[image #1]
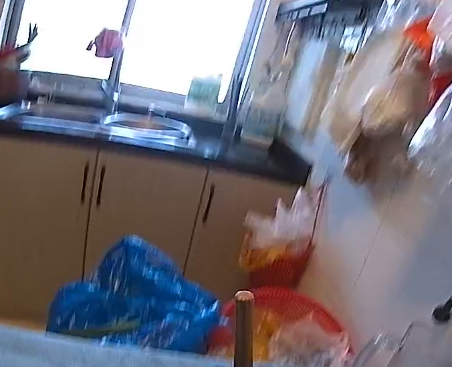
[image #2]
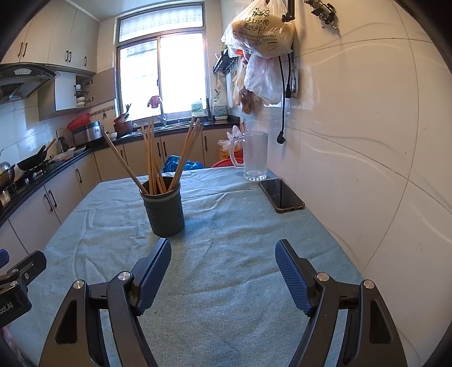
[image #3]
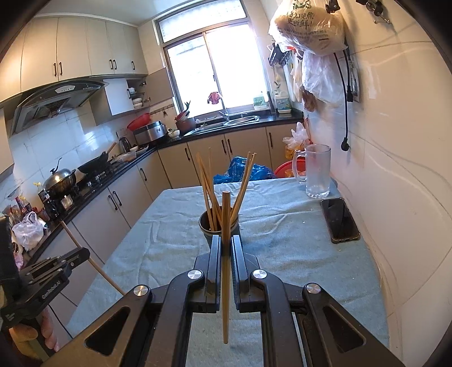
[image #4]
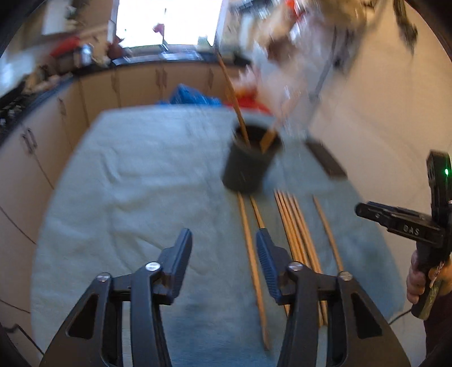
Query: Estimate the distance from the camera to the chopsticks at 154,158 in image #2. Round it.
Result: Estimated at 1 foot.
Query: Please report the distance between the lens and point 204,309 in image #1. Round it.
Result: It's roughly 2 feet from the lens.
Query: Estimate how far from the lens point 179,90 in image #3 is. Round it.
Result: It's 6 feet away.
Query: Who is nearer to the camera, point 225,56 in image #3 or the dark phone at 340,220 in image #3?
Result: The dark phone at 340,220 in image #3 is in front.
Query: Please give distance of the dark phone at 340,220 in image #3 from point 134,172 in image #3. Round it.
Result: Roughly 5 feet in a straight line.
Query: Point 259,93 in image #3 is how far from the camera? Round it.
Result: It's roughly 6 feet from the lens.
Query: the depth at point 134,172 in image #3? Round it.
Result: Around 4 feet.
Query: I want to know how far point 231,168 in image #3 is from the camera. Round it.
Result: Approximately 4 feet.
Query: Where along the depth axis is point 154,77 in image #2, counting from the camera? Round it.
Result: 5 feet from the camera.
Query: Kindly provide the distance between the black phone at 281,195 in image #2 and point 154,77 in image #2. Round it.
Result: My estimate is 7 feet.
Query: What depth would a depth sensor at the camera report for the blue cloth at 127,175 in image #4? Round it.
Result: Maybe 1 foot.
